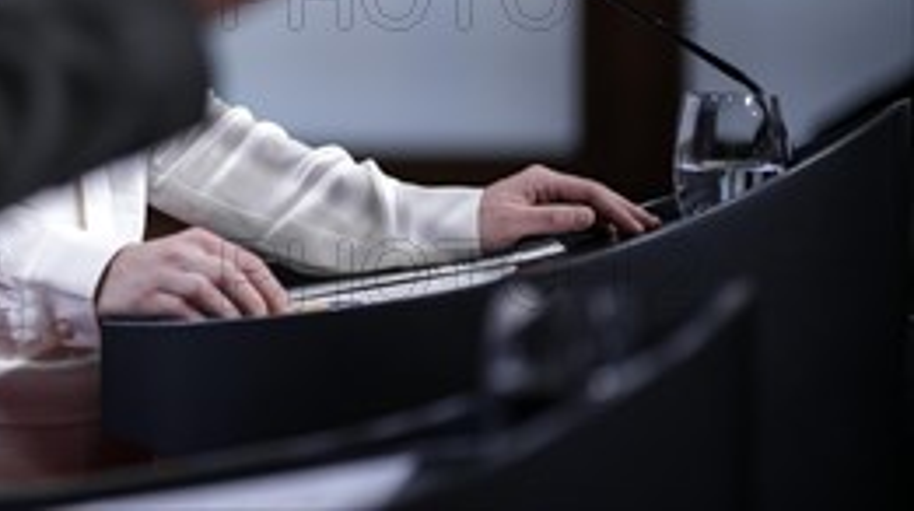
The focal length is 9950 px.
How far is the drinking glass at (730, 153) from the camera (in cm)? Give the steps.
Endpoints: (697, 90), (697, 214)
True size: about 7.6 cm
Apparent size = 214 - 90 = 124 px
Distance from the camera = focal length * true size / apparent size = 9950 * 7.6 / 124 = 609.8 cm
